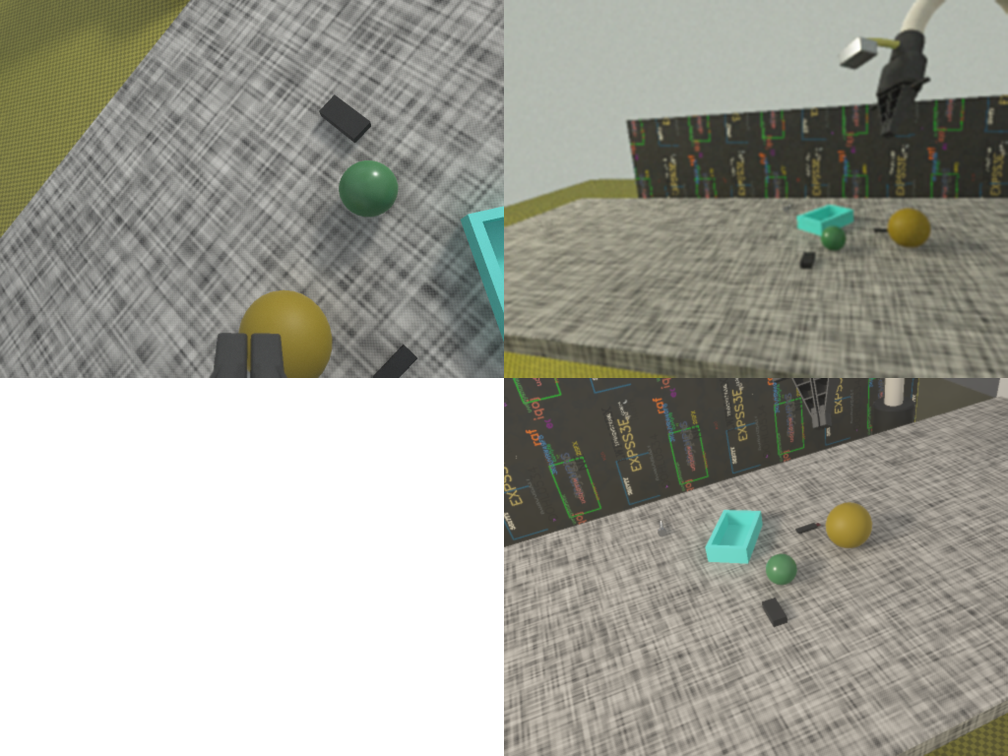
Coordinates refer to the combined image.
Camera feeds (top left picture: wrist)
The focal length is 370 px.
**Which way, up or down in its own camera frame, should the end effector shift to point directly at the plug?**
Down.

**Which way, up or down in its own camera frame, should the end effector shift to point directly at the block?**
Up.

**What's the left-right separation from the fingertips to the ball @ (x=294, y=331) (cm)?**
2.8 centimeters to the right.

